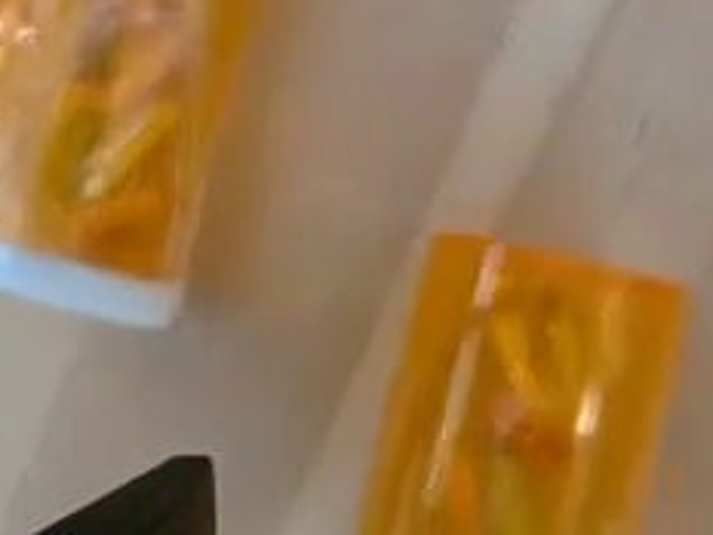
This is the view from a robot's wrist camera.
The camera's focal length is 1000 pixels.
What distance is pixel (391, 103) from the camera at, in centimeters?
17.4 centimeters.
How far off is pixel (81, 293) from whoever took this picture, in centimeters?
14.1 centimeters.
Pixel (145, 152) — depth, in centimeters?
14.4 centimeters.
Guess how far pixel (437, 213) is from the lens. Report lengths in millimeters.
173 millimeters.
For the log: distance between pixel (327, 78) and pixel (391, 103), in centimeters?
1.2 centimeters.
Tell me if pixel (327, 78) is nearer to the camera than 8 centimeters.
No.
